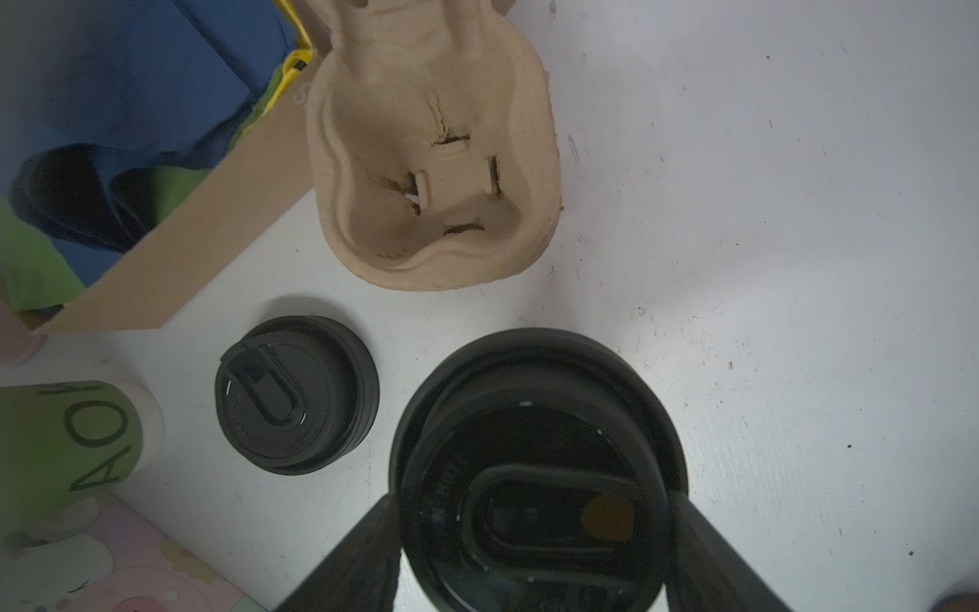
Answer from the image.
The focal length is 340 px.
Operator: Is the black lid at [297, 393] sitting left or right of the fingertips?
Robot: Left.
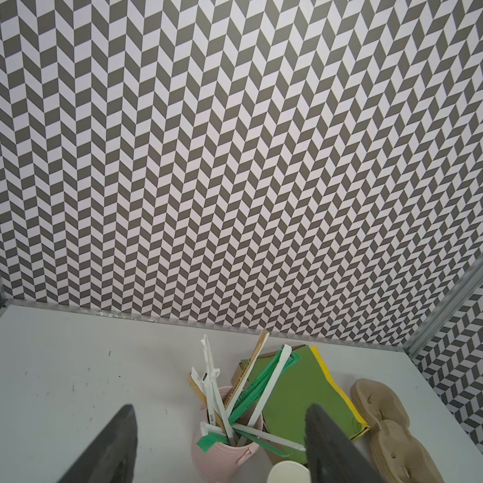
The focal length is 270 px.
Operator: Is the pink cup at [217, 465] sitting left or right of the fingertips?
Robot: Right.
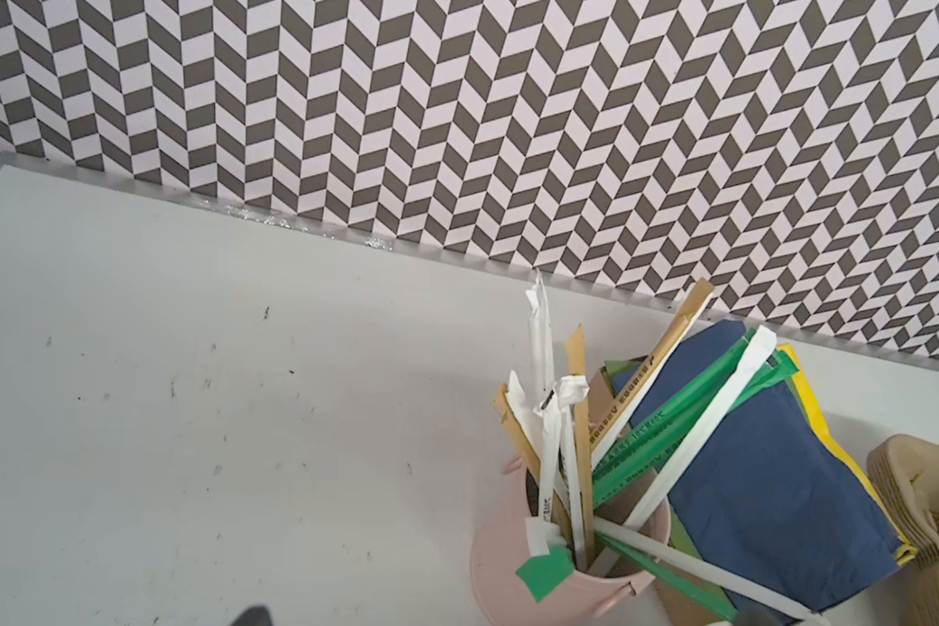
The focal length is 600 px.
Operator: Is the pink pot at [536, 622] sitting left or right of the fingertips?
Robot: Right.
